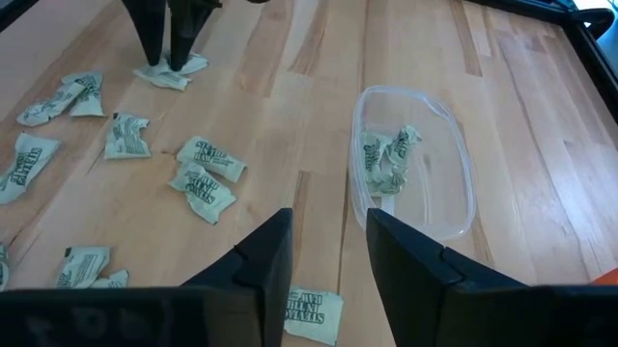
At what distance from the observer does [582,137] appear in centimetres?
38.0

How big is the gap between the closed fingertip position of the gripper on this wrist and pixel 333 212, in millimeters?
159

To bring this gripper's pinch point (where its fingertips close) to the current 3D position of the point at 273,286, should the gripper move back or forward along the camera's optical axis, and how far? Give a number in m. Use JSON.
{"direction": "back", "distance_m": 0.036}

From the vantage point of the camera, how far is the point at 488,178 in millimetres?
318

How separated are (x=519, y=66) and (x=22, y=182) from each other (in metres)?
0.57

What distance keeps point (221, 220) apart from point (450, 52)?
0.38 meters

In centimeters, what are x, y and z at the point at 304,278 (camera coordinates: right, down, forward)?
(-0.2, 7.9, 23.3)

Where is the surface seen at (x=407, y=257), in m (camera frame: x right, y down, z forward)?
(0.023, 0.020, 0.073)

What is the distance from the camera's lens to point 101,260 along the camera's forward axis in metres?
0.21

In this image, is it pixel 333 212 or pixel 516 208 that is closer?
pixel 333 212

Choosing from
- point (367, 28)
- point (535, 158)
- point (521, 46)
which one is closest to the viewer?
point (535, 158)

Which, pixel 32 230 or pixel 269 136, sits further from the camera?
pixel 269 136

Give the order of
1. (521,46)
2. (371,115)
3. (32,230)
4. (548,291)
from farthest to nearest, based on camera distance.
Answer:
(521,46)
(371,115)
(32,230)
(548,291)

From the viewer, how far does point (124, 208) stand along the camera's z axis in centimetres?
23.6

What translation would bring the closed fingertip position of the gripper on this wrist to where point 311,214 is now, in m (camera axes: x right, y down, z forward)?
(-0.007, 0.017, 0.152)

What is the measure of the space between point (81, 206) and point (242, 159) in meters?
0.12

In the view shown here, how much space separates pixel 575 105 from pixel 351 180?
355 mm

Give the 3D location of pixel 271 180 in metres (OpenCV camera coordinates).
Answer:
(-0.030, 0.008, 0.272)

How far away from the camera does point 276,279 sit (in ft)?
0.25

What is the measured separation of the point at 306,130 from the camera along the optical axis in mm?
310

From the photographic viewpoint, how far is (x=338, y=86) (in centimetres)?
35.2

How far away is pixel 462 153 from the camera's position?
330 mm

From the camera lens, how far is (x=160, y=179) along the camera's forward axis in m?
0.25

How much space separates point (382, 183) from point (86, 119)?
0.868 ft

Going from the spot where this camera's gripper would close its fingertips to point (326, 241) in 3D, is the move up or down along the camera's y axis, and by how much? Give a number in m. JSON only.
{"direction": "down", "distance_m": 0.037}

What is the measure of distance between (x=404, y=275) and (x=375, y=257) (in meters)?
0.02

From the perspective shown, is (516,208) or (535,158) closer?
(516,208)
